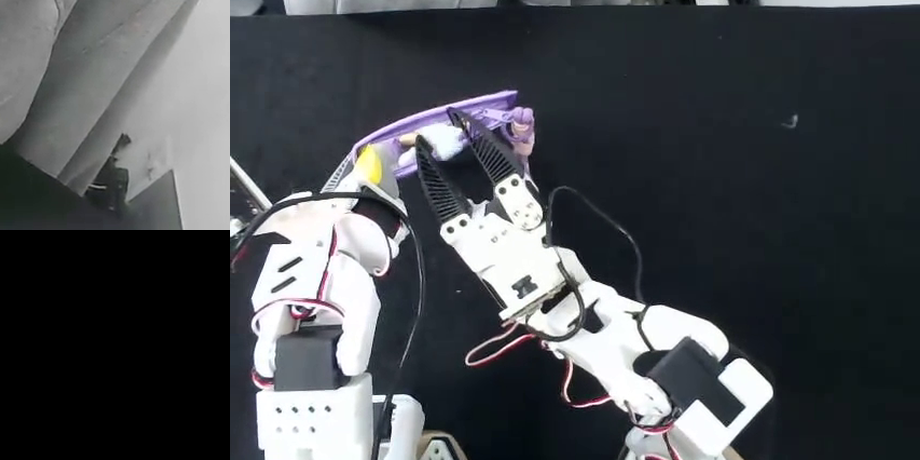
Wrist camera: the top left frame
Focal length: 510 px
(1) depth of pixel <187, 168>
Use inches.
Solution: Estimated at 59.5 in.
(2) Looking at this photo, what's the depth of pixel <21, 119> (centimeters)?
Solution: I'd say 59.6 cm.
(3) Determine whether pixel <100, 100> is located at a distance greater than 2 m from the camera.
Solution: No.
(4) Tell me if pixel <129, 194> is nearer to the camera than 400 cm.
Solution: Yes.
